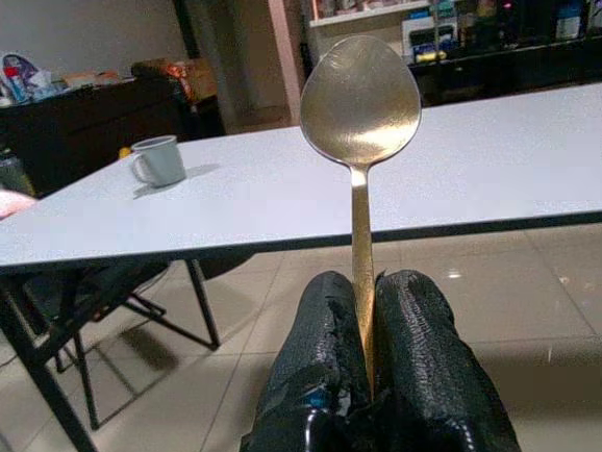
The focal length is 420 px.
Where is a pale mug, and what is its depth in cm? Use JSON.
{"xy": [158, 167], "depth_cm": 75.6}
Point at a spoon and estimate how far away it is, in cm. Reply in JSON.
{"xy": [359, 99], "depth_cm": 13.8}
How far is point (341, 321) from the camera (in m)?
0.07
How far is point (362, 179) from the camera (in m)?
0.14
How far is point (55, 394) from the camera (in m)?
0.79
